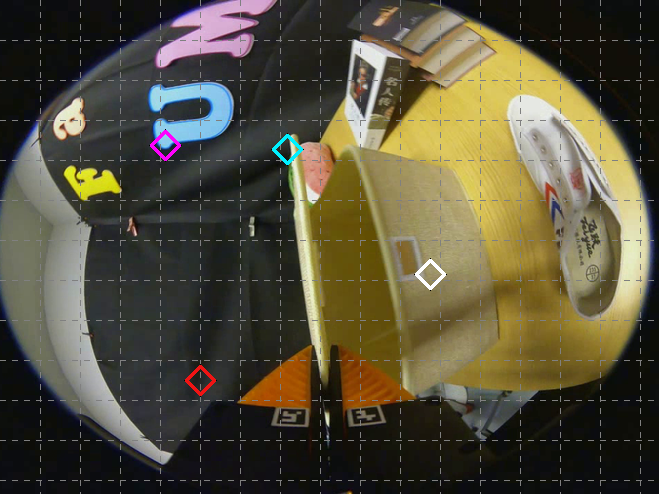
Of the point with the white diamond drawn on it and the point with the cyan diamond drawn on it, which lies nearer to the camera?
The point with the white diamond drawn on it

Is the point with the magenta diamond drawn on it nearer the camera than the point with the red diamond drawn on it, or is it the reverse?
The point with the magenta diamond drawn on it

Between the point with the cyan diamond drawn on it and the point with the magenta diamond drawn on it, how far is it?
Roughly 48.7 cm

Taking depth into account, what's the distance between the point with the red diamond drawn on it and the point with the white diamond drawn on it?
Roughly 108.2 cm

